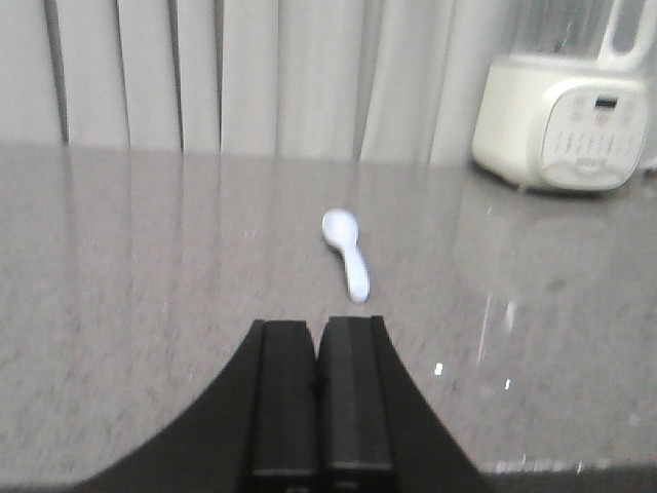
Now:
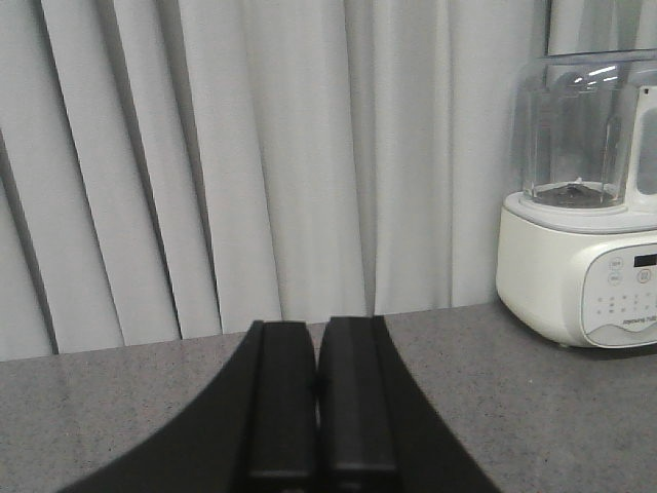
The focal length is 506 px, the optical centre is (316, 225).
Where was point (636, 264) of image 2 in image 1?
[597, 104]
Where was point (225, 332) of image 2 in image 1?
[223, 150]
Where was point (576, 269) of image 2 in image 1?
[544, 105]
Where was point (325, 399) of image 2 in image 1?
on the gripper
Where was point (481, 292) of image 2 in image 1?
[458, 153]
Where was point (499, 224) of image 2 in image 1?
[484, 84]
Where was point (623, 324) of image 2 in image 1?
[576, 163]
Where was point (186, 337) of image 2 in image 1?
[187, 149]
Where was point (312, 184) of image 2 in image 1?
[322, 18]
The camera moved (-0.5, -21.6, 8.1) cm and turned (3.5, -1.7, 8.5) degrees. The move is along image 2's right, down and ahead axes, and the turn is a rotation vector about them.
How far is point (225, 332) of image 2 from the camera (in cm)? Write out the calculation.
Same point in image 1: (223, 150)
Lens distortion: small
Corrected for the turn = (223, 150) rotated by (-3.5, 1.7, -8.5) degrees = (231, 195)
Parallax in y = 195 − 332 = -137 px
Pixels from centre = 195 − 225 = -30 px
Depth = (focal length × move down − pixels from centre × move ahead) ÷ parallax = (506 × (-21.6) − (-30) × 8.1) ÷ (-137) = (-10929.6 − (-243)) ÷ (-137) = -10686.6 ÷ (-137) = 78.0 cm
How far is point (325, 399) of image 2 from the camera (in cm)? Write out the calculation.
Same point in image 1: it moves with the camera, so can't triangulate
Depth by eye ≈ 8.6 cm
